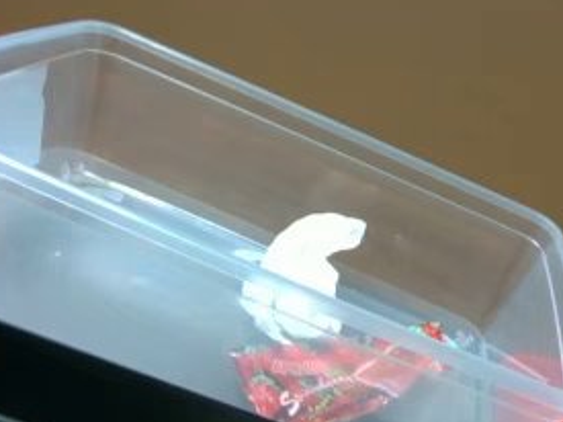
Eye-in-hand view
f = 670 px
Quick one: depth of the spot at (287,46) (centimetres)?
58.8 centimetres
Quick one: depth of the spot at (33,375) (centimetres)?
28.2 centimetres
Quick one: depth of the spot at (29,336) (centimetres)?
27.8 centimetres
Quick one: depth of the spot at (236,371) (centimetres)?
28.3 centimetres
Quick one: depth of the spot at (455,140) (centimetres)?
58.2 centimetres
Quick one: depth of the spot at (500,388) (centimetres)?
24.8 centimetres
